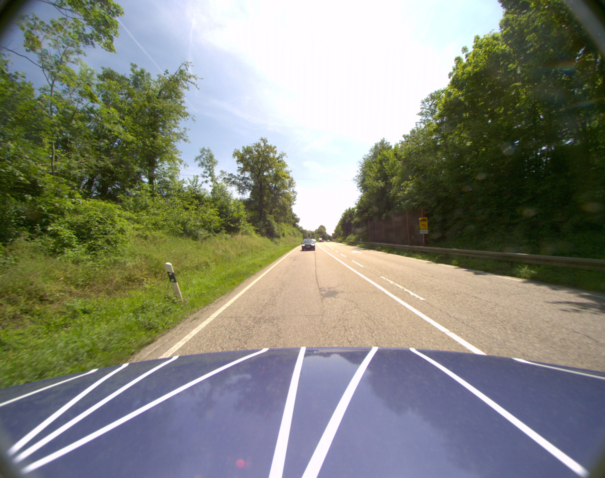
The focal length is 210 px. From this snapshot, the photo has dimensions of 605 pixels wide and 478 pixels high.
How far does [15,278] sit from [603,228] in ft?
61.8

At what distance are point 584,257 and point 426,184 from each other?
12972 mm

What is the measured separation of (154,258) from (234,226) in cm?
1287

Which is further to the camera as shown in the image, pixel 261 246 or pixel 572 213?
pixel 261 246

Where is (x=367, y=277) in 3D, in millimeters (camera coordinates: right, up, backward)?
(2512, -1437, -8393)

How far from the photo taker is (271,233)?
4066 cm

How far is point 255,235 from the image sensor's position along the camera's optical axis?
98.6 feet

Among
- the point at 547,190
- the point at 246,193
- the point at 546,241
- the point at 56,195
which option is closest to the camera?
the point at 56,195

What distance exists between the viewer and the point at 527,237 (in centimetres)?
1055

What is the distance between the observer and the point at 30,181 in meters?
5.19

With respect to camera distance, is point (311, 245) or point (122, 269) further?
point (311, 245)

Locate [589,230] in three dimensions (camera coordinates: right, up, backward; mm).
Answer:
(12312, 460, -9156)

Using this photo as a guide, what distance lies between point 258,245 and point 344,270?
47.3 feet

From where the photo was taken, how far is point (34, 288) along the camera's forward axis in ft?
14.8

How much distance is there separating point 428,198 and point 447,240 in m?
4.76

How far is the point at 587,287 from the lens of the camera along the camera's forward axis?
224 inches

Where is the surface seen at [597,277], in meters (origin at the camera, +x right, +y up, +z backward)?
(9.27, -1.13, -6.70)

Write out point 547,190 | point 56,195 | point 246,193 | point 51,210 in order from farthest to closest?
point 246,193 → point 547,190 → point 51,210 → point 56,195

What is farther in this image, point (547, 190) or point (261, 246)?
point (261, 246)

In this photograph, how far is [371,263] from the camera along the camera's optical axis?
1287cm

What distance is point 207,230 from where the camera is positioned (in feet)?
54.9

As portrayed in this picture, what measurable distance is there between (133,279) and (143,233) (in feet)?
14.1

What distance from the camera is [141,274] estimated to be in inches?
284
